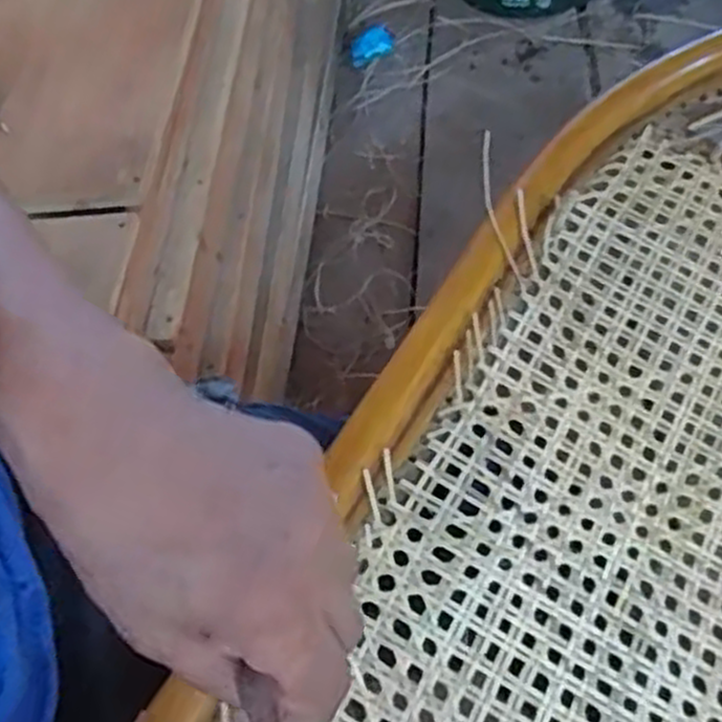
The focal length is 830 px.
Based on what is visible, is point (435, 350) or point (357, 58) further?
point (357, 58)

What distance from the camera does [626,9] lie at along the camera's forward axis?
139.4 centimetres

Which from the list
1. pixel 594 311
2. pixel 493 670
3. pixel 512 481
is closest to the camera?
pixel 493 670

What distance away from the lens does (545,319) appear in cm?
44.8

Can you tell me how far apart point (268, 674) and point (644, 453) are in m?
0.247

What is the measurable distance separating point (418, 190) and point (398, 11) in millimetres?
514

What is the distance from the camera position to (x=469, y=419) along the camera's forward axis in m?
0.416

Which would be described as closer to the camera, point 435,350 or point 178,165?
point 435,350

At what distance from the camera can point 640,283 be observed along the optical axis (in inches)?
18.24

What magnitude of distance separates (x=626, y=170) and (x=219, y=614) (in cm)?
38.0

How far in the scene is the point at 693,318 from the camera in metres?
0.454

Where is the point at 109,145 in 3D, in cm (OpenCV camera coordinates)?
(-23.1, -20.0, 79.1)

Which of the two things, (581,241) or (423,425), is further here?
(581,241)

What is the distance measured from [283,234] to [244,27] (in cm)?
26.7

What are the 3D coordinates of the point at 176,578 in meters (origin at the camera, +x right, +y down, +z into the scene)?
(-0.051, 0.062, 0.238)

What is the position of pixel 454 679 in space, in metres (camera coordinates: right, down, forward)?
(0.042, 0.140, 0.360)

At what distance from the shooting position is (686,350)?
44.5cm

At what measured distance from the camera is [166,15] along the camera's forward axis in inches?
38.27

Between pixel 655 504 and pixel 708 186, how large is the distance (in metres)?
0.209

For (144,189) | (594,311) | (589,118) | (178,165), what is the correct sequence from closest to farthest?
(594,311) < (589,118) < (144,189) < (178,165)

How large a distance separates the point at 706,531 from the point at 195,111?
0.691m

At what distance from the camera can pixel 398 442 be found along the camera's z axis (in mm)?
409

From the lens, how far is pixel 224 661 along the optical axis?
0.257 metres
